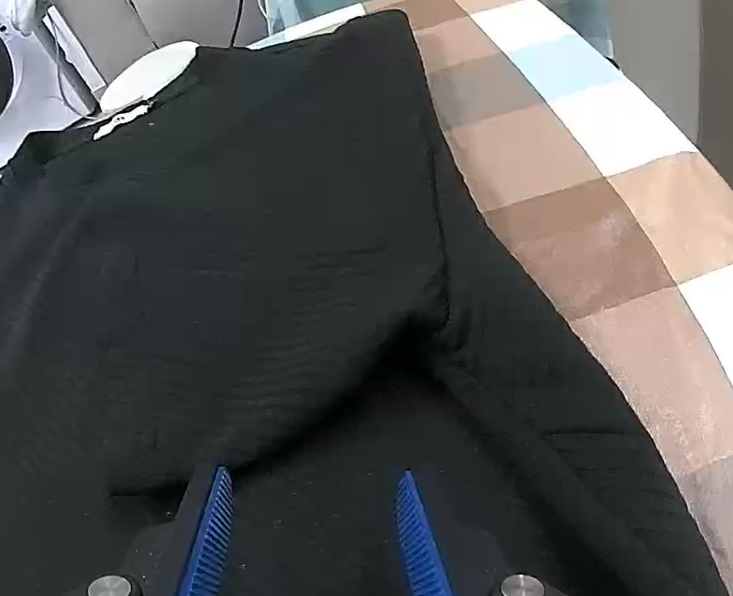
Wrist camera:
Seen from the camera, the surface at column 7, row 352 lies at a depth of 0.289 m.
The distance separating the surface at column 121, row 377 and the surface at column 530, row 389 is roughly 0.177 m.
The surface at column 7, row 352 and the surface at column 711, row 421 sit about 0.352 m from each other.
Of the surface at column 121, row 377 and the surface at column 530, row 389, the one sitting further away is the surface at column 121, row 377.
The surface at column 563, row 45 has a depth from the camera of 0.327 m.
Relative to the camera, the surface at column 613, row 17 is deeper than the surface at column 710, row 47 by 0.296 m.
